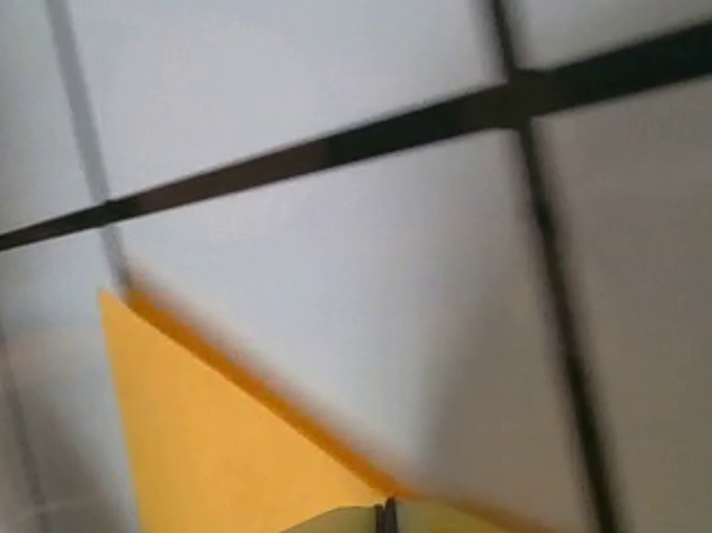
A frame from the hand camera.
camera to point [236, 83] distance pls Approx. 10.9 cm.
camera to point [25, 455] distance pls Approx. 24.4 cm.
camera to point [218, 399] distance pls Approx. 13.2 cm.
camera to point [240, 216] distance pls Approx. 11.6 cm.
